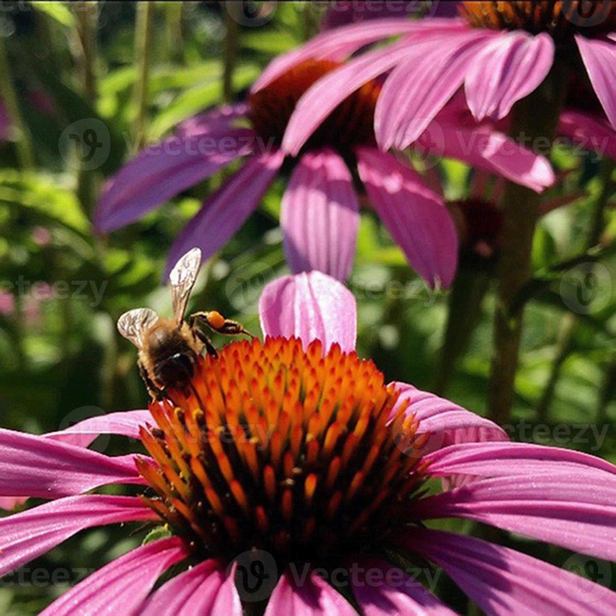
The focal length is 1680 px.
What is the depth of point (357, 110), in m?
0.293
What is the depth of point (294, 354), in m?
0.211
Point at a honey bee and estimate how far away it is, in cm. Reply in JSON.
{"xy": [174, 332], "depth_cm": 21.9}
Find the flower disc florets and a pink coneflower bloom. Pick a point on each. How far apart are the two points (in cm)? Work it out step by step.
Flower disc florets: pixel (282, 454), depth ≈ 20.3 cm
Pink coneflower bloom: pixel (314, 176), depth ≈ 27.9 cm
Difference in the image plane ≈ 4.0 cm
Depth difference = 27.9 - 20.3 = 7.6 cm
Distance = √(difference in the image plane² + depth difference²) = √(4.0² + 7.6²) = 8.6 cm
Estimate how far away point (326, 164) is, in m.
0.284
